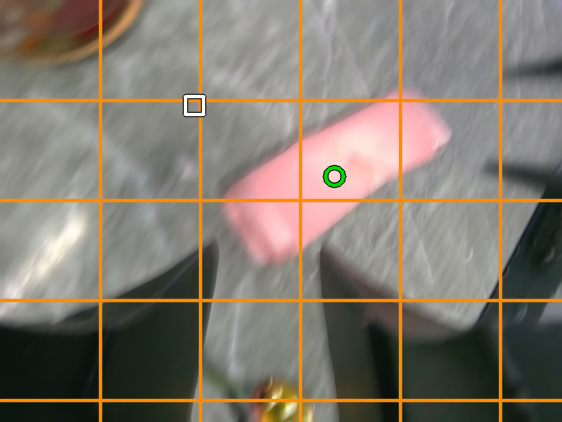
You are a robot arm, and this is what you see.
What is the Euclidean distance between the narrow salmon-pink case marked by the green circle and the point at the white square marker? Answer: 5.6 in
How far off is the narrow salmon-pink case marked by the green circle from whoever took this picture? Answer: 12.9 in
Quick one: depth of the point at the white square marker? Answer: 11.8 in
